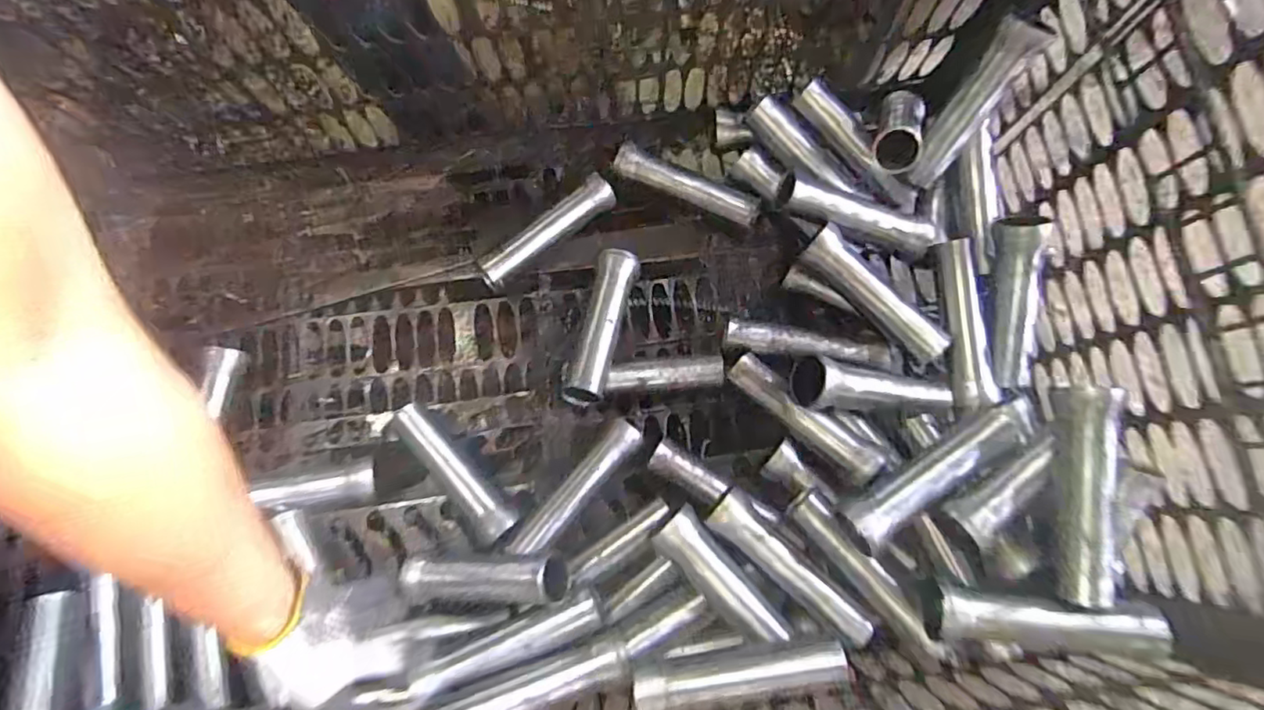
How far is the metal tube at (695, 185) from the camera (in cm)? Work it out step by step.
Endpoints: (616, 155), (757, 218)
Actual span ≈ 19.5 cm
Apparent span = √((757 - 616)² + (218 - 155)²) = 154 px
Focal length ≈ 620 px
Depth = focal length · actual span / apparent span = 620 · 19.5 / 154 = 78.5 cm
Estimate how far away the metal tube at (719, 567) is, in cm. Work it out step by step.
Endpoints: (675, 512), (784, 642)
Actual span ≈ 17.3 cm
Apparent span = √((784 - 675)² + (642 - 512)²) = 170 px
Depth = focal length · actual span / apparent span = 620 · 17.3 / 170 = 63.1 cm
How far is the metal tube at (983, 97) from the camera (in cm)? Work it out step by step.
Endpoints: (1036, 22), (906, 179)
Actual span ≈ 23.3 cm
Apparent span = √((1036 - 906)² + (179 - 22)²) = 204 px
Depth = focal length · actual span / apparent span = 620 · 23.3 / 204 = 70.8 cm
